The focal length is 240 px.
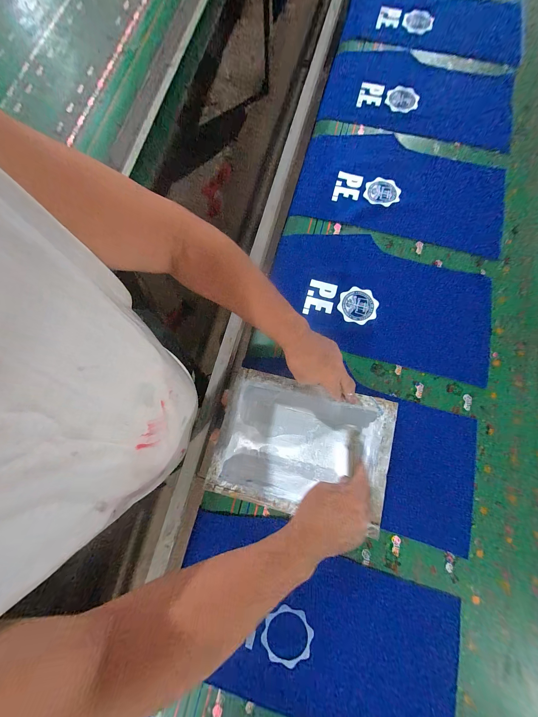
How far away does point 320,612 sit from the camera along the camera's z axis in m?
0.444

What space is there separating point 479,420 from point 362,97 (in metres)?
0.945

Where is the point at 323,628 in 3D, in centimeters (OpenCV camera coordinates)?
(9.9, 49.0, 43.4)

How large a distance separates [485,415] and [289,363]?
45.8cm

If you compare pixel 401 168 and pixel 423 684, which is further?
pixel 401 168

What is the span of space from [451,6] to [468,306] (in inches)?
41.60

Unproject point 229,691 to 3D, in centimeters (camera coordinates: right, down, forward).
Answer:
(-6.9, 58.8, 42.1)

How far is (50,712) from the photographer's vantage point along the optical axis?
0.200 m

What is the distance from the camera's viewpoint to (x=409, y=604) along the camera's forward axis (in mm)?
450

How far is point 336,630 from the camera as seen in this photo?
435mm

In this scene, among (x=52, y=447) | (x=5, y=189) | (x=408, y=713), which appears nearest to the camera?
(x=5, y=189)

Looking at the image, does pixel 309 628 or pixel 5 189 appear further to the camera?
pixel 309 628

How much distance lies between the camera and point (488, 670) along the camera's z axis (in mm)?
426

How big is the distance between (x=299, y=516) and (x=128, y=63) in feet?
4.509

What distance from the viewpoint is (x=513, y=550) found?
0.461 meters

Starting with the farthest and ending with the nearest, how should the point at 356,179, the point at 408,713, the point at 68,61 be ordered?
1. the point at 68,61
2. the point at 356,179
3. the point at 408,713

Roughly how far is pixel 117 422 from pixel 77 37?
1.357m

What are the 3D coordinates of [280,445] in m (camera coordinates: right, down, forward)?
(0.023, 0.182, 0.499)

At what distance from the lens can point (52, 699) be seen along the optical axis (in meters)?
0.206

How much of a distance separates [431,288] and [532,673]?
751 mm

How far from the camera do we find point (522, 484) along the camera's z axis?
1.585 ft

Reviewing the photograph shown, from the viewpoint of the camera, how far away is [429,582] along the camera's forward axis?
448 mm
